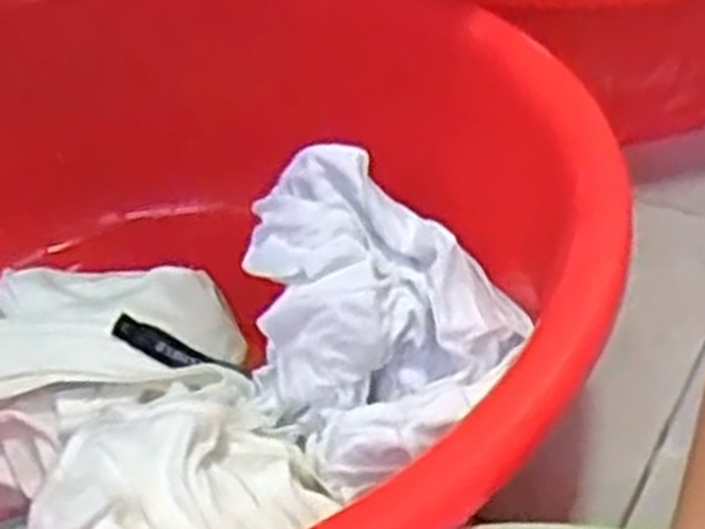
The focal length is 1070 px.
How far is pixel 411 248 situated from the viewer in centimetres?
50.6

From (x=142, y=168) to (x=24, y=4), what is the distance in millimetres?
133

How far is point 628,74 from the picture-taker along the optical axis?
70.9 centimetres

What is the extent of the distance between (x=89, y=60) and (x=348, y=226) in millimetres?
270

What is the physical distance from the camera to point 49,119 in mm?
713

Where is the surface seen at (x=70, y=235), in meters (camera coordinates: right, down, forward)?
(-0.186, -0.018, 0.741)

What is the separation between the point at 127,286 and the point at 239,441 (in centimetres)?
10.5

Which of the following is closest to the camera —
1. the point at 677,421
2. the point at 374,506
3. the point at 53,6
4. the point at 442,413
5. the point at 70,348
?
the point at 374,506

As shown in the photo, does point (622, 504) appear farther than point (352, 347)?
Yes

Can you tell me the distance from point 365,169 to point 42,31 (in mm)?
272

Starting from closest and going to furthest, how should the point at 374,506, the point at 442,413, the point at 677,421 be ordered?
the point at 374,506
the point at 442,413
the point at 677,421

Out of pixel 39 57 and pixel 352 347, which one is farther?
pixel 39 57

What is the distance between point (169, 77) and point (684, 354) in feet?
1.230

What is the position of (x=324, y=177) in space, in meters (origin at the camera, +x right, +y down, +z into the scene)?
(-0.013, -0.041, 0.518)

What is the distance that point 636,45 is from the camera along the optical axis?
2.256 ft

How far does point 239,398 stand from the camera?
523mm

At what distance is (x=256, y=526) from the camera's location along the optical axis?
0.434m

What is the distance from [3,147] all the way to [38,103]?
0.039 meters

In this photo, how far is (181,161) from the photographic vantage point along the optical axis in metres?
0.757

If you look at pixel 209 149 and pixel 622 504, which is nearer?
pixel 622 504

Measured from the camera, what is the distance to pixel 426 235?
0.500 metres

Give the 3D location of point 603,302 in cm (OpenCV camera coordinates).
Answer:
(10.3, 1.6, 43.0)

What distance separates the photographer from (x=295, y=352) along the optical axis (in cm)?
50.2
